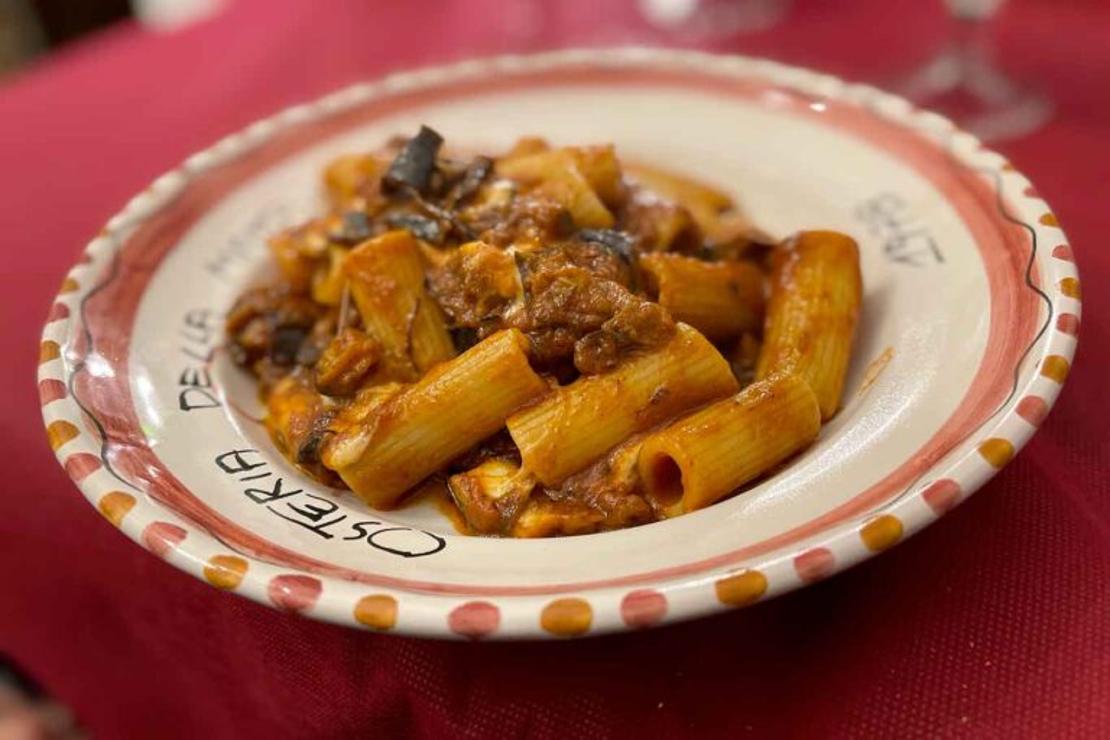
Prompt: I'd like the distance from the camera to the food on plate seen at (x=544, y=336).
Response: 36.4cm

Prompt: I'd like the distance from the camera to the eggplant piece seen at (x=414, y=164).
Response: 41.7cm

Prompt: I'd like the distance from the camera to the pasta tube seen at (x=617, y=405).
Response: 35.1cm

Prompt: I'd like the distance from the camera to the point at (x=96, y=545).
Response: 38.7cm

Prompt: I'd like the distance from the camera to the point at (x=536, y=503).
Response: 34.8cm

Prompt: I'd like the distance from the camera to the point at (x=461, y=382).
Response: 35.5cm

